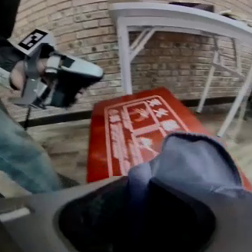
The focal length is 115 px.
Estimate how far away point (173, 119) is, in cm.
19.8
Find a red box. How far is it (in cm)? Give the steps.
Pixel: (124, 124)
Opposite edges: (88, 144), (195, 117)
Apparent span = √((195 - 88)² + (144 - 117)²) = 110 px
Real span ≈ 18.8 cm
Depth = focal length · real span / apparent span = 115 · 18.8 / 110 = 19.7 cm
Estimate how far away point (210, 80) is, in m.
0.905
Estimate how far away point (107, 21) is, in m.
0.644
